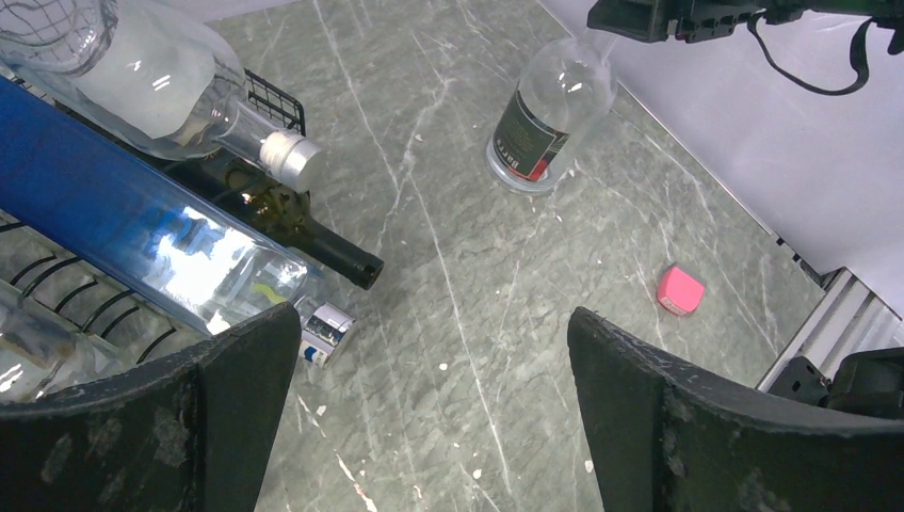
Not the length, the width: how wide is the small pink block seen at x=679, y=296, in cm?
About 4.7 centimeters
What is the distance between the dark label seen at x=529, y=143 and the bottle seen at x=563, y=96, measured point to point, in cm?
About 6.0 centimeters
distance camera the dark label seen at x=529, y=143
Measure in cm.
About 46.7 centimeters
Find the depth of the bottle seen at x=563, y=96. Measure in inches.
About 16.7 inches
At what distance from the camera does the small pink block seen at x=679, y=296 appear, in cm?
About 50.8 centimeters
